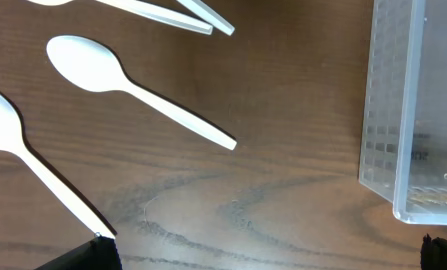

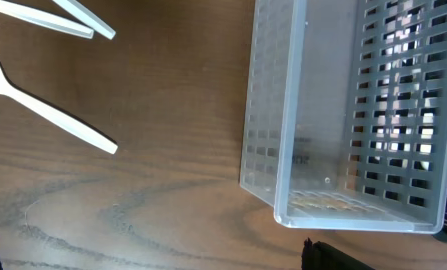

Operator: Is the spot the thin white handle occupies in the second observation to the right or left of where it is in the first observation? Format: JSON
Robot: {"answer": "left"}
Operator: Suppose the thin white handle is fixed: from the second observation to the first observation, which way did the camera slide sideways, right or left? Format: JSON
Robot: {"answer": "left"}
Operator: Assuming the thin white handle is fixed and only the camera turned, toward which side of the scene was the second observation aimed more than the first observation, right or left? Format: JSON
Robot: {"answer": "right"}
